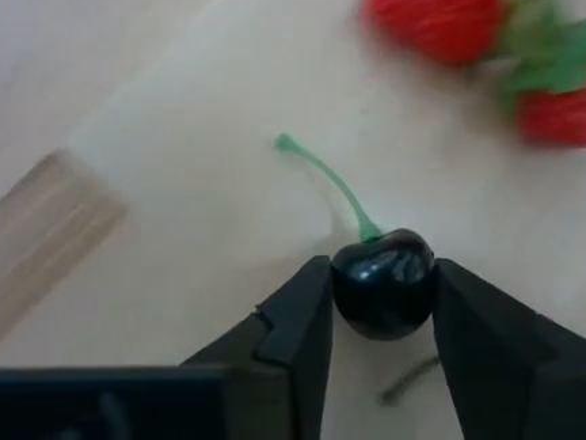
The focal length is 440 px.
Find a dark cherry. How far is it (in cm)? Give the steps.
Location: (381, 281)
Edges: (371, 240), (404, 337)
Size in pixels = √((404 − 371)² + (337 − 240)²) = 102 px
Real size ≈ 2.4 cm
Depth = focal length × real size / size in pixels = 440 × 2.4 / 102 = 10.4 cm
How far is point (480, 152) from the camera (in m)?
0.127
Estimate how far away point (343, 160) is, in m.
0.118
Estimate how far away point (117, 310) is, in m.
0.104
